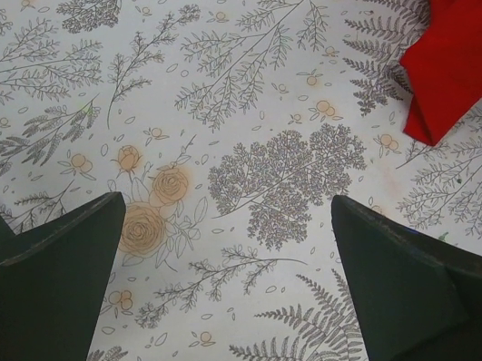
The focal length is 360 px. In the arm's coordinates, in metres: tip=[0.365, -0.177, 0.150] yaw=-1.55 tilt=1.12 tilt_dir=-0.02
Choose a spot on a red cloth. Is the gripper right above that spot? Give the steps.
Red cloth: at (471, 51)
Going straight down, the gripper lands at: (214, 221)
Error right in the image: about 0.186 m
Error up in the image: about 0.124 m
Image right, in the arm's axes = (cos(yaw), sin(yaw)) = (cos(-1.55), sin(-1.55)) = (0.021, -1.000)
Image up, in the arm's axes = (-sin(yaw), cos(yaw)) = (1.000, 0.021)
Move = error right * image right + error up * image up = 0.186 * (0.021, -1.000) + 0.124 * (1.000, 0.021) = (0.128, -0.183) m
Target = tip + move = (0.365, -0.177) + (0.128, -0.183) = (0.493, -0.360) m
Distance to move = sqrt(0.128^2 + (-0.183)^2) = 0.223 m
Lined up (within 0.02 m)? 0.223 >= 0.02, so no
